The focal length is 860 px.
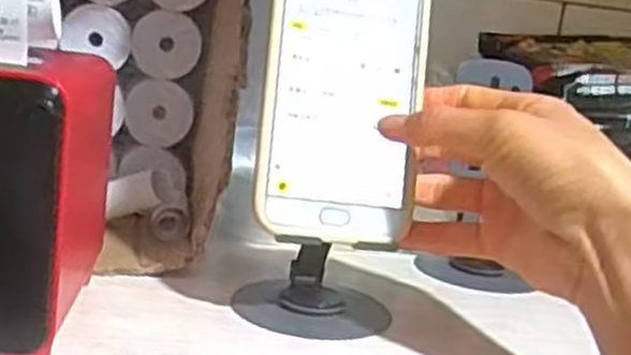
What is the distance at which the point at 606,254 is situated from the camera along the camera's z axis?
325 millimetres

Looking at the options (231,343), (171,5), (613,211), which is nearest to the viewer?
(613,211)

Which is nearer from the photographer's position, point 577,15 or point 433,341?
point 433,341

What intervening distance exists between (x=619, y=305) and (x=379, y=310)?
15.3cm

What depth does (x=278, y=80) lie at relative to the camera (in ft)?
1.314

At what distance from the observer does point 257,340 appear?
393 millimetres

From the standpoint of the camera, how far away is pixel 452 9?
27.82 inches

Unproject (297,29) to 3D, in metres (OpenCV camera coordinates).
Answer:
(-0.008, -0.070, 0.404)

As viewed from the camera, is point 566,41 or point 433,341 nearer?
point 433,341

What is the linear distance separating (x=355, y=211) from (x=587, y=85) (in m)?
0.254

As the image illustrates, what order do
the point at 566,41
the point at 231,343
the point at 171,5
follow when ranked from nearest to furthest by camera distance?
the point at 231,343
the point at 171,5
the point at 566,41

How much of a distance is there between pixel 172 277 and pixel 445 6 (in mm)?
364

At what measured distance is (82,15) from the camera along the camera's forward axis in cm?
54.6

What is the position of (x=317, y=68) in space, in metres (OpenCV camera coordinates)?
(0.001, -0.052, 0.405)

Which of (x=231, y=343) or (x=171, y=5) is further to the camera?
(x=171, y=5)

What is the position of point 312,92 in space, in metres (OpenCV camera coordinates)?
(-0.001, -0.040, 0.404)

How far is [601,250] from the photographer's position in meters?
0.326

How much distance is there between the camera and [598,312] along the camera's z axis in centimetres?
32.4

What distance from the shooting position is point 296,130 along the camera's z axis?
1.314 feet

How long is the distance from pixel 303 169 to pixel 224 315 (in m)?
0.082

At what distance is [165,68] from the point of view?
1.851 feet

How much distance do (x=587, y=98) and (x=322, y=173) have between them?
0.260 metres
